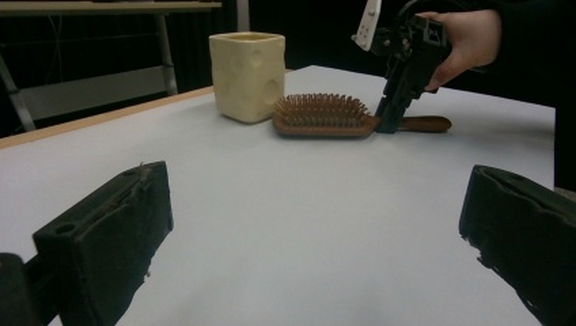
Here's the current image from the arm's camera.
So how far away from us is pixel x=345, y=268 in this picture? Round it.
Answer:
I'd say 8 inches.
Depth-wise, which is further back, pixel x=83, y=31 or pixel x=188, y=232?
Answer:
Pixel x=83, y=31 is the more distant one.
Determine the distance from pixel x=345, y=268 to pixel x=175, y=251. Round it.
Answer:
5 inches
